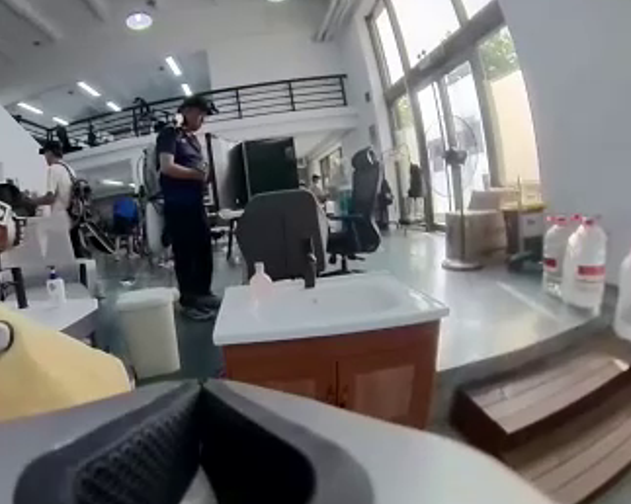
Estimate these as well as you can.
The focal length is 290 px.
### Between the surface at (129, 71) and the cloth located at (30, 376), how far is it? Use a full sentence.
From the cloth located at (30, 376) to the surface at (129, 71) it is 23.6 feet.

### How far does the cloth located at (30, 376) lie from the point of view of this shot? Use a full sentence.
The cloth located at (30, 376) has a depth from the camera of 0.5 feet.

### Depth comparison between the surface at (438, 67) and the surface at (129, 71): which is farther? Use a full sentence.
Between the surface at (438, 67) and the surface at (129, 71), the object deeper in the scene is the surface at (129, 71).

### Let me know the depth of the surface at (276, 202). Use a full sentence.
The z-distance from the camera to the surface at (276, 202) is 4.4 feet.

